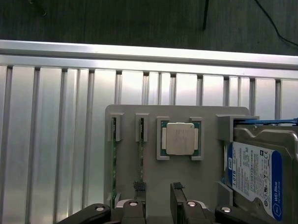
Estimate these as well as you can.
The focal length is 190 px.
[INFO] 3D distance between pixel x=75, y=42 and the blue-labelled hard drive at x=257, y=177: 1194 mm
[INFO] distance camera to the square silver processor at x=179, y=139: 261 mm
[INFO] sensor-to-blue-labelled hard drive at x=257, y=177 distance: 189 mm
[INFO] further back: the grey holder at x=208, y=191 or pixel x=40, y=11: pixel x=40, y=11
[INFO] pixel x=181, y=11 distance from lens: 1184 mm
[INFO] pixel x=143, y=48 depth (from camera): 289 mm
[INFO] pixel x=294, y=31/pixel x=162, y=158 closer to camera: pixel x=162, y=158
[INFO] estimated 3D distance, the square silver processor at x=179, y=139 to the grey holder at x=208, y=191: 89 mm
